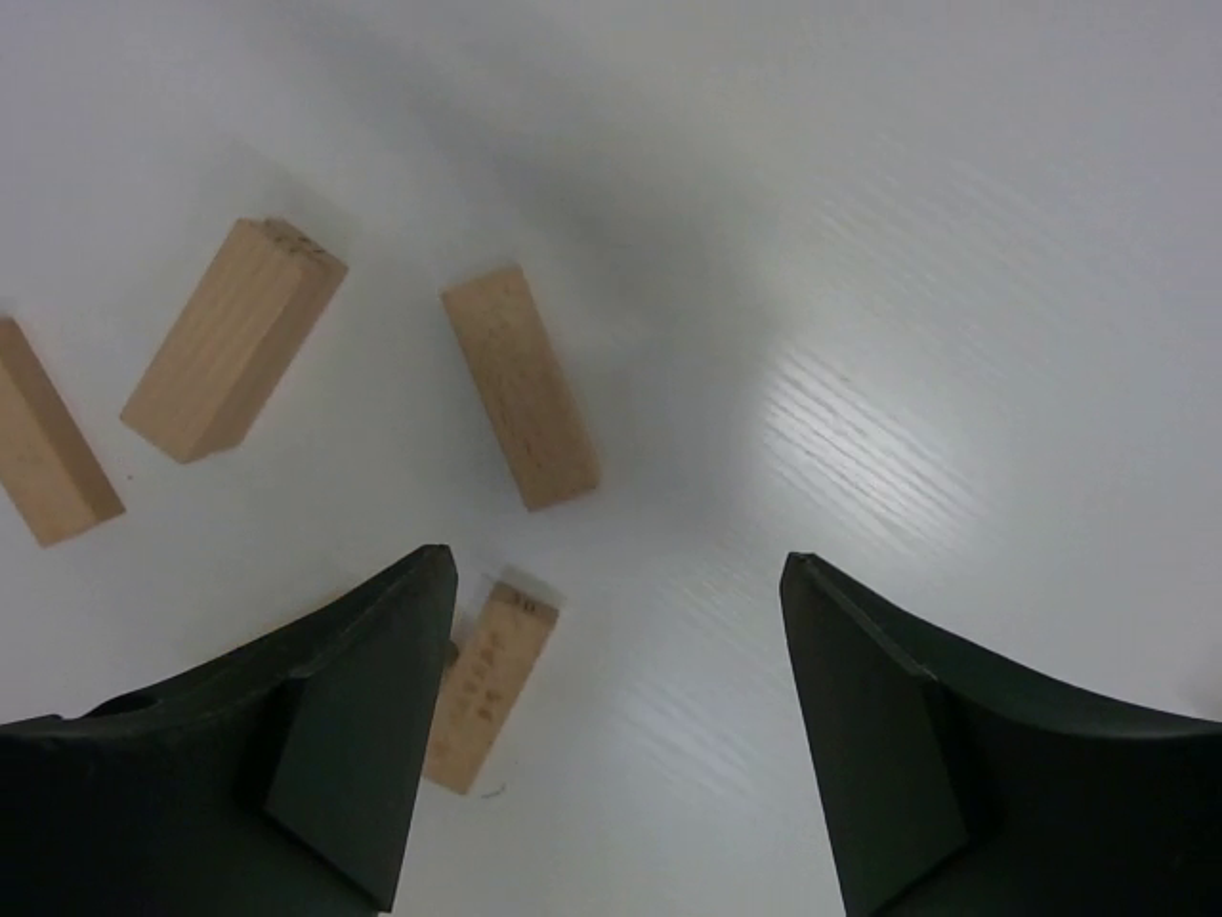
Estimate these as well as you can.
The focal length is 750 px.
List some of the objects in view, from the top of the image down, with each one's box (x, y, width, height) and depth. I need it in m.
1. wooden block: [122, 220, 224, 242]; 0.218 m
2. wooden block: [443, 267, 157, 243]; 0.238 m
3. wooden block: [0, 317, 124, 229]; 0.252 m
4. wooden block: [424, 583, 134, 212]; 0.257 m

